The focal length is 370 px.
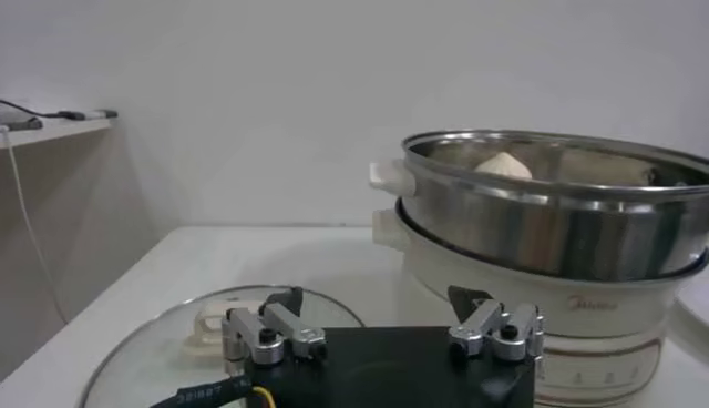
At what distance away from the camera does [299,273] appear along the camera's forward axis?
0.57m

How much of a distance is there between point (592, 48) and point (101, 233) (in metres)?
1.00

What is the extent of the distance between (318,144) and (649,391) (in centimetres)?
57.5

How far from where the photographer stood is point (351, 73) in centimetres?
64.5

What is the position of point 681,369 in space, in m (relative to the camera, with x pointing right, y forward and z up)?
(0.350, 0.390, -0.175)

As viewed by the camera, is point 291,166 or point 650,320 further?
point 291,166

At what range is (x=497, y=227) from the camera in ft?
0.94

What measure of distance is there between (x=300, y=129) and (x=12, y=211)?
58.6 centimetres

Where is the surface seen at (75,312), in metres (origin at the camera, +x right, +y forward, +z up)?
(-0.617, 0.787, -0.228)

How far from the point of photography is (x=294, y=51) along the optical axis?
63.0cm

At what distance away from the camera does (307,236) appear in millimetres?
691

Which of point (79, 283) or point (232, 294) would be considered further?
point (79, 283)

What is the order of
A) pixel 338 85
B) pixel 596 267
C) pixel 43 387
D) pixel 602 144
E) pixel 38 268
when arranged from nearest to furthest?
pixel 596 267
pixel 43 387
pixel 602 144
pixel 338 85
pixel 38 268

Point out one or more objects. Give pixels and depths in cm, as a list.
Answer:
- steamer (553, 228): 26.7 cm
- white handle (206, 332): 37.5 cm

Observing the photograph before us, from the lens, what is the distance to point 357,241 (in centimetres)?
67.6

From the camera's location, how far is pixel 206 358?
0.38m

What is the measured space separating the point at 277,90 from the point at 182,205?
11.67 inches

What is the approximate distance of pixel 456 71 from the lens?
0.65m
